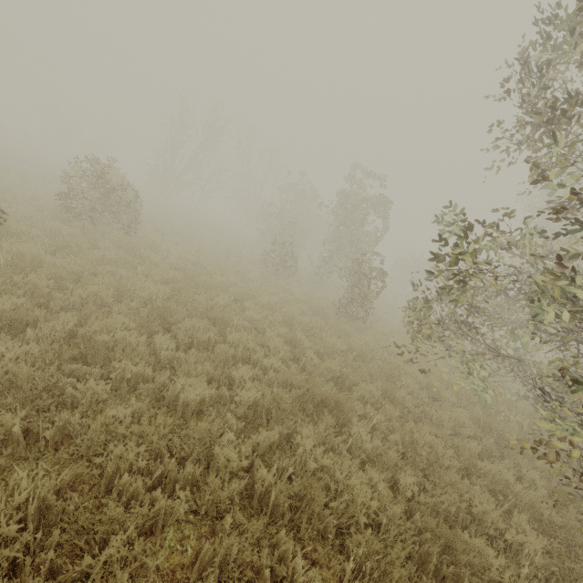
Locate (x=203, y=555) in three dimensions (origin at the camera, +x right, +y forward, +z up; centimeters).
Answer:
(-79, 261, -235)

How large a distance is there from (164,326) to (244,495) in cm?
408

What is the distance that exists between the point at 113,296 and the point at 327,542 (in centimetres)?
573

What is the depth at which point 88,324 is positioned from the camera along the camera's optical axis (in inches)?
198

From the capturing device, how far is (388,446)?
4975mm

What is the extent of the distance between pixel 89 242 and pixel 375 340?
33.6ft

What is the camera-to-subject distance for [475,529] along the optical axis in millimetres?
4306

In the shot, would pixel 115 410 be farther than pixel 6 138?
No

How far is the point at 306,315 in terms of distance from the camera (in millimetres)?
10971

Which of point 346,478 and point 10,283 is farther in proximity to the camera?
point 10,283

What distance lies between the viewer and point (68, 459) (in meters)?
3.23

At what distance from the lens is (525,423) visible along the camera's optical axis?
779cm

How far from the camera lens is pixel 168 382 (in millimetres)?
4708

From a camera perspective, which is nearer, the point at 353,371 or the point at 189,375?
the point at 189,375

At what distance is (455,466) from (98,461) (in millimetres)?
5569

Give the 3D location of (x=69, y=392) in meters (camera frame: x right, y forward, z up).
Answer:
(-2.95, 3.88, -1.35)

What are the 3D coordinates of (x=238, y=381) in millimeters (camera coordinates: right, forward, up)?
(-972, 5381, -1663)

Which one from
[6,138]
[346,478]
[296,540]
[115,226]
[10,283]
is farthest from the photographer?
[6,138]

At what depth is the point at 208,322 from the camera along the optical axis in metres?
7.08

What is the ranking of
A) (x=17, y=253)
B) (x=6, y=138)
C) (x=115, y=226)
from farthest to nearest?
1. (x=6, y=138)
2. (x=115, y=226)
3. (x=17, y=253)

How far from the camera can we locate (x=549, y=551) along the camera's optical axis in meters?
4.28

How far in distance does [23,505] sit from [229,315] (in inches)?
215

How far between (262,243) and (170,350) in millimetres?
19278
